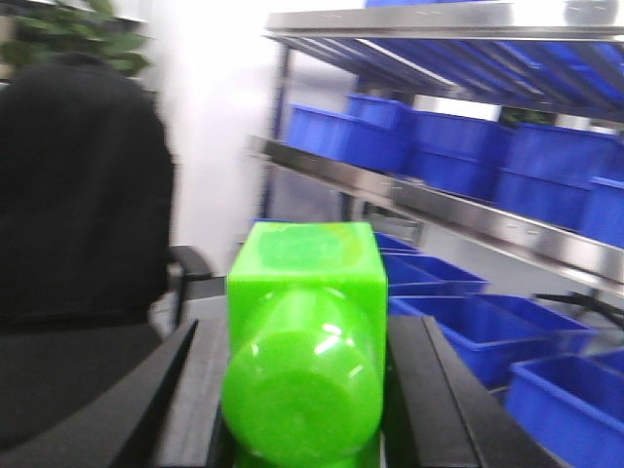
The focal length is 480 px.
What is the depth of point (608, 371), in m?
1.486
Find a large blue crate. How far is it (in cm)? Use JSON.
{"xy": [345, 138], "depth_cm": 176.8}
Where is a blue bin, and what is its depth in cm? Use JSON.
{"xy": [566, 399], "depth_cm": 122.6}
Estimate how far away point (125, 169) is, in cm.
133.1
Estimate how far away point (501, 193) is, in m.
1.844
